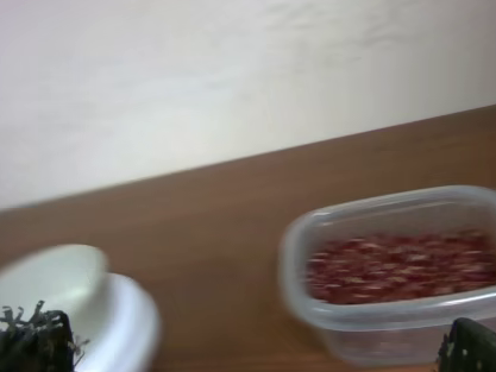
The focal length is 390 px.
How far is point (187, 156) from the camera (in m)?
0.645
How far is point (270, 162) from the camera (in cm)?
59.9
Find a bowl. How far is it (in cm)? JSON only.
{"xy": [381, 334], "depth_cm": 22.8}
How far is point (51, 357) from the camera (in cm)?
8.3
